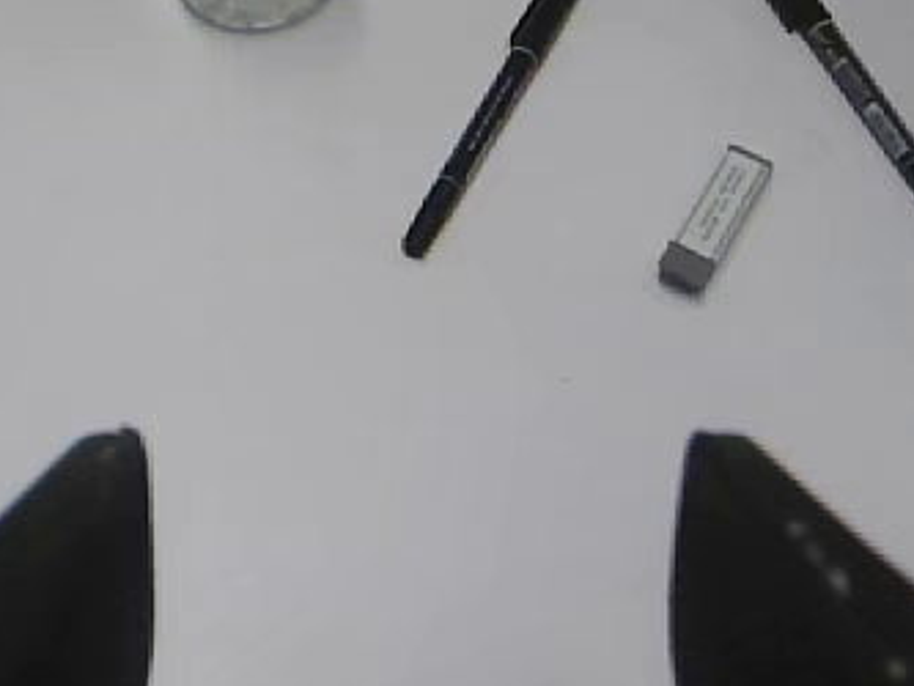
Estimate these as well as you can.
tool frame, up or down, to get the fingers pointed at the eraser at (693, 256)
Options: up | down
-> down
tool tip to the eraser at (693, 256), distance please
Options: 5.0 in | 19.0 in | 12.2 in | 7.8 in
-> 12.2 in
